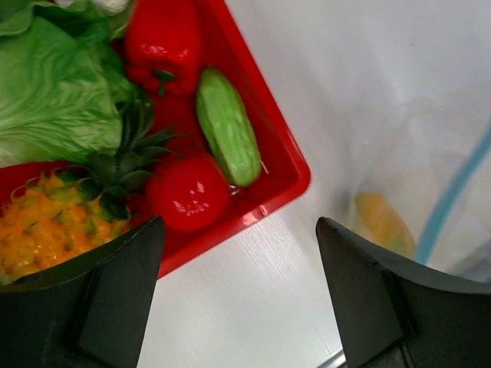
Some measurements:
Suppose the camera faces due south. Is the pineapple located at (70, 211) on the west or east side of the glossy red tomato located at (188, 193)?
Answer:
East
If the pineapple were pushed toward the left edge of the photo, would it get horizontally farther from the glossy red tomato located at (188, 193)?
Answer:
Yes
